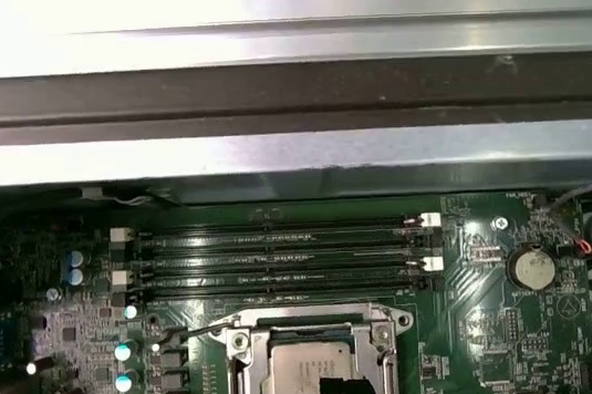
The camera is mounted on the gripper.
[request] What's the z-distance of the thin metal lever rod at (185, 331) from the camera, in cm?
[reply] 21.8 cm
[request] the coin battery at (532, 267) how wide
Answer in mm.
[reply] 24 mm
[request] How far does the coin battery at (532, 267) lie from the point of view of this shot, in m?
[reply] 0.216 m
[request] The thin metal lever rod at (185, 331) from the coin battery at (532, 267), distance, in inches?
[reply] 6.9 in
